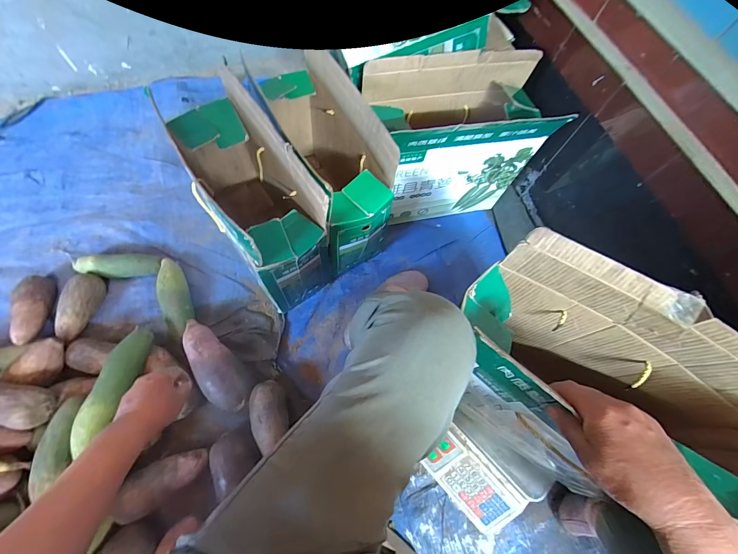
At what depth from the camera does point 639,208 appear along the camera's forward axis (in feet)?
1.959

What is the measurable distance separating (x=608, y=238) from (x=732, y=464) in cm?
44.3

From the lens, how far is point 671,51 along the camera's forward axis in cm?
47.7

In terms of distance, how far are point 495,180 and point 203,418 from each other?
2.617 feet

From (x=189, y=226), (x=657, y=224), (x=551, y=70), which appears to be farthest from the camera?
(x=189, y=226)

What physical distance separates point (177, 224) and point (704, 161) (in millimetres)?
996

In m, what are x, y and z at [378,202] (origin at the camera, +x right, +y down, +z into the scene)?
(0.016, -0.130, 0.589)

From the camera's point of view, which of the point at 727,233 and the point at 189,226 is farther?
the point at 189,226

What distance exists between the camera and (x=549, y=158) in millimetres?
754

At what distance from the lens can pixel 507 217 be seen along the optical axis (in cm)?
86.3

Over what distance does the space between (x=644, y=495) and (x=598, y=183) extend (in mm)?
655

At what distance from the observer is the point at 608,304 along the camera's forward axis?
41.4 centimetres

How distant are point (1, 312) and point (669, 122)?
1283mm

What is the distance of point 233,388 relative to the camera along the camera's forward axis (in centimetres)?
64.6

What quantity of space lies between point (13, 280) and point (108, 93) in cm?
53.5

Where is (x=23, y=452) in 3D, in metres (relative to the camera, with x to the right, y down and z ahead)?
(-0.596, 0.302, 0.573)

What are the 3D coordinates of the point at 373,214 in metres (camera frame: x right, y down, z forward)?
(0.006, -0.107, 0.578)

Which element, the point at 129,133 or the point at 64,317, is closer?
the point at 64,317

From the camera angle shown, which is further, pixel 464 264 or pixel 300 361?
pixel 464 264

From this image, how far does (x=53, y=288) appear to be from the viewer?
2.343ft

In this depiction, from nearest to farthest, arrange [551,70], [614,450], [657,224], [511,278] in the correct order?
[614,450]
[511,278]
[657,224]
[551,70]

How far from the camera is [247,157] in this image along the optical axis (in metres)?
0.780

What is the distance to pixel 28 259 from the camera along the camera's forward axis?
753 mm
